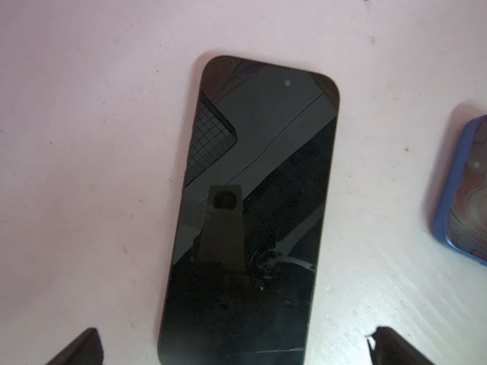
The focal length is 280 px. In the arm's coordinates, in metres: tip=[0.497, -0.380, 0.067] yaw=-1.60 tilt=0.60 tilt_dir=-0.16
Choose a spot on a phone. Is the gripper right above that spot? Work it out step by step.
Phone: at (245, 257)
Spot straight below the gripper: (229, 308)
Offset right in the picture ≈ 0.008 m
Offset up in the picture ≈ 0.023 m
Picture right, in the arm's axes = (cos(yaw), sin(yaw)) = (cos(-1.60), sin(-1.60)) = (-0.029, -1.000)
Picture up, in the arm's axes = (-sin(yaw), cos(yaw)) = (1.000, -0.029)
Move = offset right * picture right + offset up * picture up = 0.008 * (-0.029, -1.000) + 0.023 * (1.000, -0.029) = (0.023, -0.009) m
Target = tip + move = (0.497, -0.380) + (0.023, -0.009) = (0.520, -0.389) m
Distance to move = sqrt(0.023^2 + (-0.009)^2) = 0.025 m
Lined up (within 0.02 m)? 0.025 >= 0.02, so no
